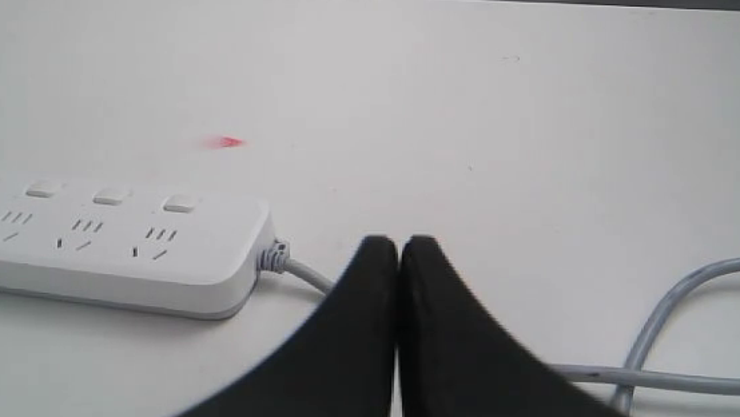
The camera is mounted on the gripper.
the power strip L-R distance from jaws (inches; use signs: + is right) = -5
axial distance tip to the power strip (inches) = 8
